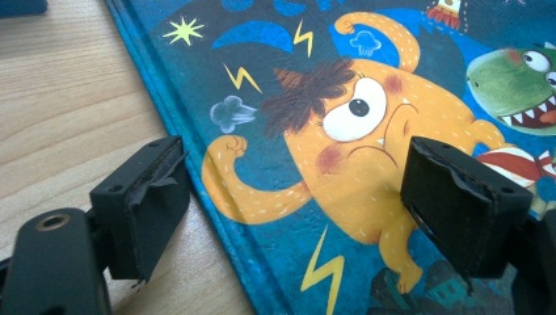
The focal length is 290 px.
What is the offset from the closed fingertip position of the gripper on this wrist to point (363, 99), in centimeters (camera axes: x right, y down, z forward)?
(2.5, -2.6, 0.5)

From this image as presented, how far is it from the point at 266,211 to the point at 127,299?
0.047 meters

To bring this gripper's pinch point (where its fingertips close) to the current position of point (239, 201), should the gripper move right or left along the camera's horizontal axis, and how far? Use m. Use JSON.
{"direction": "left", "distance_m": 0.022}

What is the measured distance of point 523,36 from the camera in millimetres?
153

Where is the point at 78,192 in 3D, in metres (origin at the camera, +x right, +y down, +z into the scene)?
(-0.066, 0.011, 0.093)

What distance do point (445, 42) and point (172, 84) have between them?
0.431ft

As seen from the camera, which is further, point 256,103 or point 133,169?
point 256,103

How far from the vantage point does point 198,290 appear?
87 mm

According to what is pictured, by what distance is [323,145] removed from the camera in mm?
104

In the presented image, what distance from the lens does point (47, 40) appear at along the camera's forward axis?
118 mm

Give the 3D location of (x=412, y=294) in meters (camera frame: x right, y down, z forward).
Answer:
(0.041, 0.041, 0.085)

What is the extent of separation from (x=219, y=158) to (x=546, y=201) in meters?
0.121

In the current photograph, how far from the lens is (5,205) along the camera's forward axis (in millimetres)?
86

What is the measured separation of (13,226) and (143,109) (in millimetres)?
55

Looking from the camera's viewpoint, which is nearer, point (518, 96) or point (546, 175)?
point (546, 175)

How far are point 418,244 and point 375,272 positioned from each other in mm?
19

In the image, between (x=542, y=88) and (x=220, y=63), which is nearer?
(x=220, y=63)

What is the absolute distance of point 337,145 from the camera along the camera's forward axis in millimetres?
105

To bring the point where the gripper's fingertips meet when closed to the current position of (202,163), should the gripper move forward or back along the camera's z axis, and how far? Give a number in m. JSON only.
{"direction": "back", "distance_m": 0.019}

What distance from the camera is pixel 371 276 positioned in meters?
0.086

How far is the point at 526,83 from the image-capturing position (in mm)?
136

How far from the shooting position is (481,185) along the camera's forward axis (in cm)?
6.5

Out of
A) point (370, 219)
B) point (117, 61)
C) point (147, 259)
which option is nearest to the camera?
point (147, 259)

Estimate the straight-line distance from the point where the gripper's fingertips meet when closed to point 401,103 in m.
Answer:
0.049

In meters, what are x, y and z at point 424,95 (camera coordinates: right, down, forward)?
(0.063, -0.027, 0.123)

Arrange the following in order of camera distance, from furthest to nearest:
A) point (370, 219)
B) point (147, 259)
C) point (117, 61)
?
point (117, 61) → point (370, 219) → point (147, 259)
